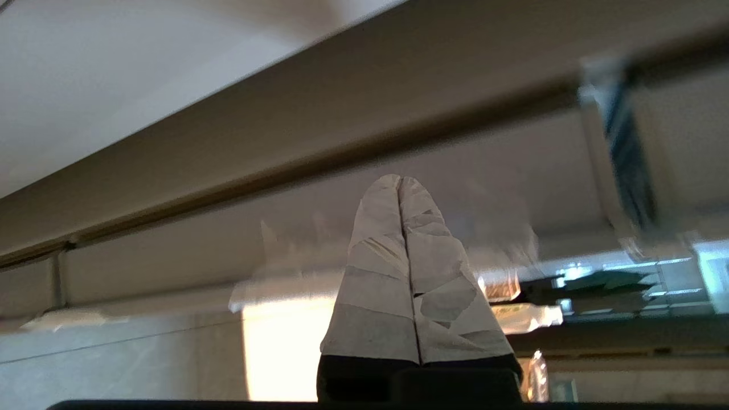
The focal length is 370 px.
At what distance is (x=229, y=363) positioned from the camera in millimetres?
1314

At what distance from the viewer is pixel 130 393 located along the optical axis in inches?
39.87

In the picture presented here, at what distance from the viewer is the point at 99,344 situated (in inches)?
39.06

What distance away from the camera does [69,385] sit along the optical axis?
36.07 inches

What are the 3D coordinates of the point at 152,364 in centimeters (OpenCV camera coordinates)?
(-63.4, 46.8, 109.2)

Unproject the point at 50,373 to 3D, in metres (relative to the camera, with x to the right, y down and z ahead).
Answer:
(-0.765, 0.405, 0.893)

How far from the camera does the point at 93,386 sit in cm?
95.6

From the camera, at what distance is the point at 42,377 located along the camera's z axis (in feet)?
2.882

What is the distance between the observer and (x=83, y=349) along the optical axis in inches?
37.68

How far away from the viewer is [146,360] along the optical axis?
1.083 metres

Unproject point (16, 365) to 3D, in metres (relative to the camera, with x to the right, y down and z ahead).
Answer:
(-0.801, 0.365, 0.845)

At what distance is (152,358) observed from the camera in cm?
109.9
